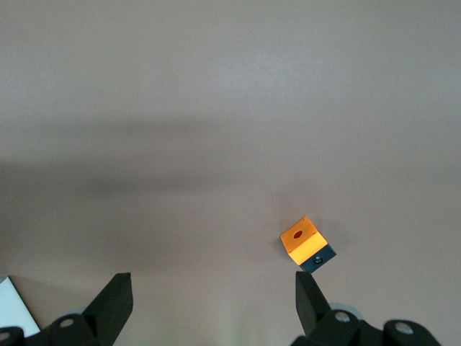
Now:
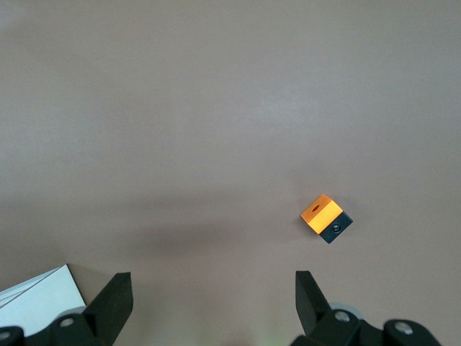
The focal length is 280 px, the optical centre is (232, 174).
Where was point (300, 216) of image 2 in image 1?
[279, 238]
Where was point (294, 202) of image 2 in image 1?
[275, 224]
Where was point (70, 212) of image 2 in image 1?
[11, 222]
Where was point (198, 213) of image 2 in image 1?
[167, 230]
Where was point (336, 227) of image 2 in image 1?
[317, 259]
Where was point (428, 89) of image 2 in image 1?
[435, 111]
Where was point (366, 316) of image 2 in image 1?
on the gripper
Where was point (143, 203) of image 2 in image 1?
[103, 216]
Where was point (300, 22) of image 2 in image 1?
[305, 15]
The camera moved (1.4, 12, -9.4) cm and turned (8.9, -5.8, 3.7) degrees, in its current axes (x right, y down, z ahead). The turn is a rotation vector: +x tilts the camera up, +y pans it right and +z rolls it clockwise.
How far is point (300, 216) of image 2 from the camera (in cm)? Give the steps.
Same point in image 1: (279, 238)
Lens distortion: small
Corrected for the turn = (279, 238) rotated by (-8.9, 5.8, -3.7) degrees = (318, 284)
Disparity in y = 284 - 216 = 68 px
Pixels from centre = 284 - 174 = 110 px
Depth = (focal length · move down - pixels from centre · move ahead) / disparity = (280 · 12 - 110 · (-9.4)) / 68 = (3360 - (-1034)) / 68 = 4394 / 68 = 64.6 cm
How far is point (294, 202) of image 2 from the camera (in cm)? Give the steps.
Same point in image 1: (275, 224)
Lens distortion: small
Corrected for the turn = (275, 224) rotated by (-8.9, 5.8, -3.7) degrees = (312, 268)
Disparity in y = 268 - 202 = 66 px
Pixels from centre = 268 - 174 = 94 px
Depth = (focal length · move down - pixels from centre · move ahead) / disparity = (280 · 12 - 94 · (-9.4)) / 66 = (3360 - (-883.6)) / 66 = 4243.6 / 66 = 64.3 cm
